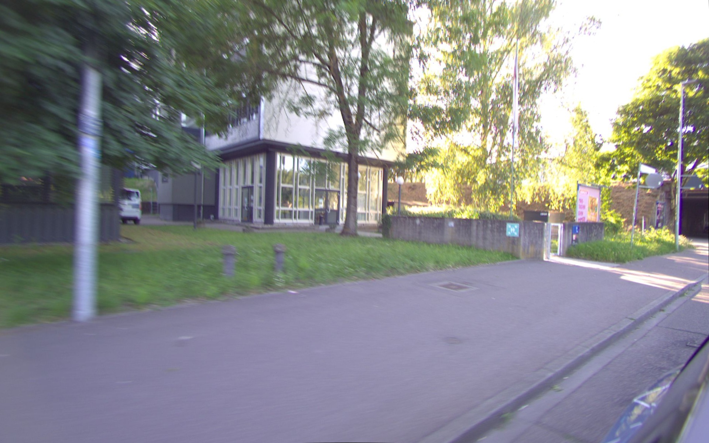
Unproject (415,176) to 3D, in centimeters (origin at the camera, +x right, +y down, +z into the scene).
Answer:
(921, -553, 5147)

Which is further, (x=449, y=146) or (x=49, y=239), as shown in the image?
(x=449, y=146)

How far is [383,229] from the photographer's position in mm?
16495

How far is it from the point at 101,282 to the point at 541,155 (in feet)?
86.6

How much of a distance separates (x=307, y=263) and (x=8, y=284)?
4.38m

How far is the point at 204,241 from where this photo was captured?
10.8 m

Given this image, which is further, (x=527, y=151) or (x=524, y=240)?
(x=527, y=151)

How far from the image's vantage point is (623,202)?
36360mm

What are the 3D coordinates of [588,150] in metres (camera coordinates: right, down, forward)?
(15.84, -4.30, 24.34)

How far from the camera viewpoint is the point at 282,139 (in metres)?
21.2

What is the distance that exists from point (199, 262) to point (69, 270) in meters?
1.90

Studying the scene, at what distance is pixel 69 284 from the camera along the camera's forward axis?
534 cm

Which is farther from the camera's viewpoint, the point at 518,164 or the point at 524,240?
the point at 518,164

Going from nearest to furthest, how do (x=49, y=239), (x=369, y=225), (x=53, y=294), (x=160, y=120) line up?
(x=53, y=294), (x=160, y=120), (x=49, y=239), (x=369, y=225)

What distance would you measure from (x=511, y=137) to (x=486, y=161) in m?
2.47

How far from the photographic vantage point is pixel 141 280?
5644mm

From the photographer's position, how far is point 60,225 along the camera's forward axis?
9.57 metres

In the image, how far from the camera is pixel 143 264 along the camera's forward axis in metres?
6.36

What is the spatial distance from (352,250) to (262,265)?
2.90 meters

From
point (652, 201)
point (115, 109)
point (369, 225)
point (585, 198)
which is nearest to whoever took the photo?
point (115, 109)

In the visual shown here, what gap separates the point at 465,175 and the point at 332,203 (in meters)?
9.53

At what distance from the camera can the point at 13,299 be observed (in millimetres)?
4669

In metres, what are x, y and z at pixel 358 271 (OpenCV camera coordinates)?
(0.19, 1.08, 7.52)
